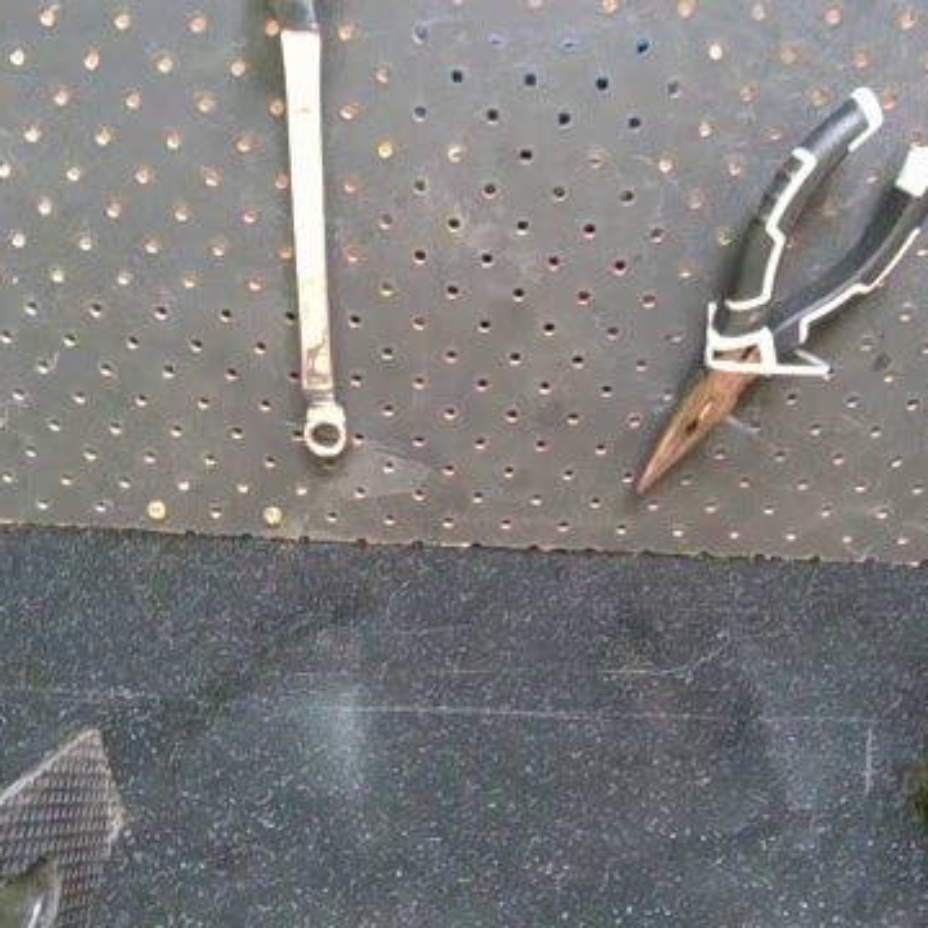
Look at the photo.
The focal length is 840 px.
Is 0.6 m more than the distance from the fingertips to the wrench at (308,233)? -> yes
